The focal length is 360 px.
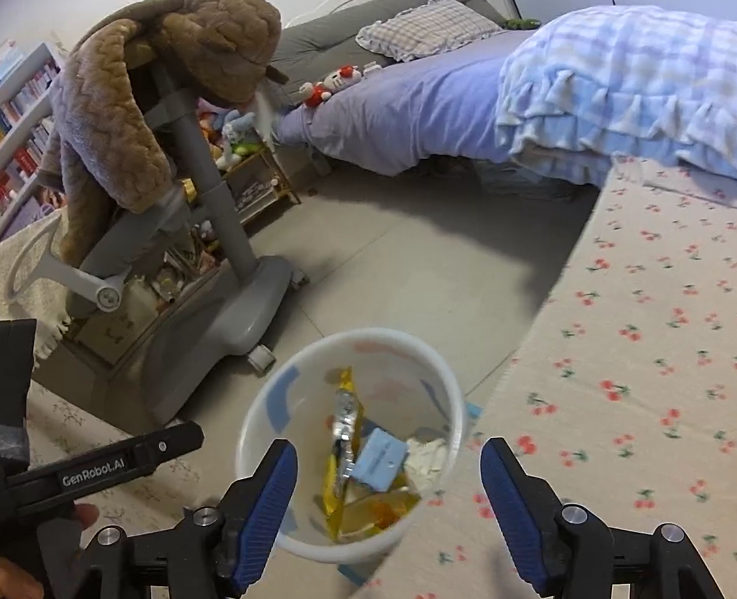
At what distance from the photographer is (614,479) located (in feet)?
0.43

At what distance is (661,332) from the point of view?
0.17 meters

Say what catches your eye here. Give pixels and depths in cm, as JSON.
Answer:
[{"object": "yellow wrapper", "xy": [344, 445], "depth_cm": 30.5}, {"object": "small light blue box", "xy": [382, 460], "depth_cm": 28.3}, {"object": "cherry-print table", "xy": [650, 364], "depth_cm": 16.4}, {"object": "white trash bin", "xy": [272, 405], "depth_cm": 29.9}, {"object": "orange wrapper", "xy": [382, 512], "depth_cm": 26.9}]

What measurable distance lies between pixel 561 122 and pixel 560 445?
15.90 inches

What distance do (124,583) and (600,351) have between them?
9.69 inches

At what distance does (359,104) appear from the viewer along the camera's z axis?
0.96 m

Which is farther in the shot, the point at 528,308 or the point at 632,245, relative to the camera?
the point at 528,308

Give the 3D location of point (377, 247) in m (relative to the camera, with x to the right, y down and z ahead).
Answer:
(0.025, -0.148, 1.013)

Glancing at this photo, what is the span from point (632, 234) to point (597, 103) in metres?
0.20

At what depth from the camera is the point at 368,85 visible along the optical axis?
960mm

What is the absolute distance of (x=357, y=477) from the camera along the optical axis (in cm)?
27.6

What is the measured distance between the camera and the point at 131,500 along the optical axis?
444 mm

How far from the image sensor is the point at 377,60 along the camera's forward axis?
136.5 cm

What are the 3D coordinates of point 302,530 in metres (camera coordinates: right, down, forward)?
(-0.056, 0.182, 0.241)

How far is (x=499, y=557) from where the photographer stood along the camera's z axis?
132mm

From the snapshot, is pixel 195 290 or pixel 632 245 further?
pixel 195 290

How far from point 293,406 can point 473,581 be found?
0.23 m
